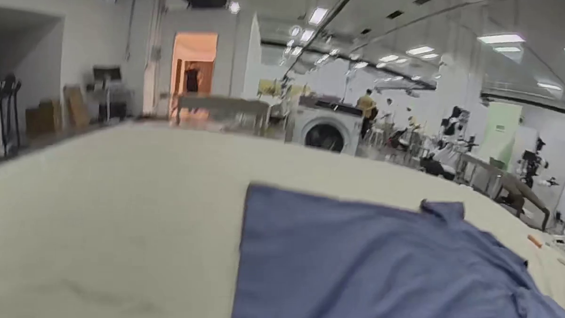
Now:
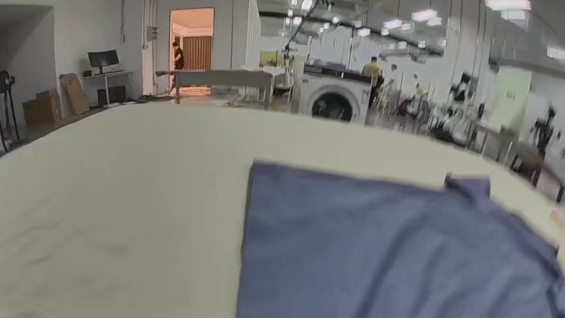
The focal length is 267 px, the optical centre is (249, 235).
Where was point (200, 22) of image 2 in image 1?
[203, 47]
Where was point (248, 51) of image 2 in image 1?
[247, 78]
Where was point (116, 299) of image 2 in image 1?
[138, 277]
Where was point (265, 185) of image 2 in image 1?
[260, 202]
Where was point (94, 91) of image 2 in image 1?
[96, 105]
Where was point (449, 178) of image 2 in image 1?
[424, 202]
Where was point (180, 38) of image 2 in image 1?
[182, 61]
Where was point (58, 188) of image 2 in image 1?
[78, 190]
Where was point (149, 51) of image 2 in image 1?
[152, 71]
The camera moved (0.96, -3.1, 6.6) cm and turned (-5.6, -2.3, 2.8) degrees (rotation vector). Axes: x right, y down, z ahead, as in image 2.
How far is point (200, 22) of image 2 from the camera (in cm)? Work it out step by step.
Same point in image 1: (203, 47)
Lens distortion: too large to triangulate
Depth ~ 524.8 cm
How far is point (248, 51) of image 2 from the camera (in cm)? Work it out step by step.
Same point in image 1: (247, 78)
Lens distortion: too large to triangulate
Depth ~ 582.8 cm
